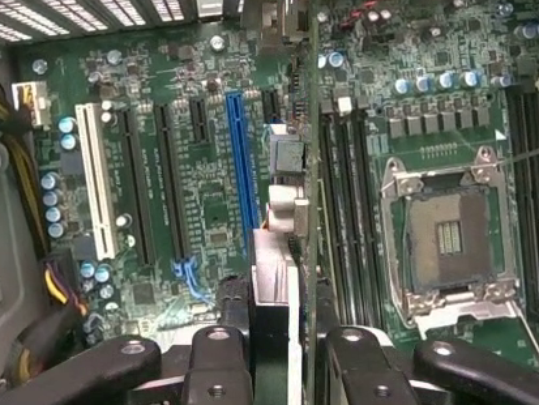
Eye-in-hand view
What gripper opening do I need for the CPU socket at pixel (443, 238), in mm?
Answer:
Approximately 77 millimetres
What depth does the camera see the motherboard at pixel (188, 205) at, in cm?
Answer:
Approximately 29.7 centimetres
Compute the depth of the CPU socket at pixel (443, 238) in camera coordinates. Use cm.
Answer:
Approximately 30.5 centimetres
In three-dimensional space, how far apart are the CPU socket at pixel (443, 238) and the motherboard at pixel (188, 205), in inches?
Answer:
Approximately 6.0 inches
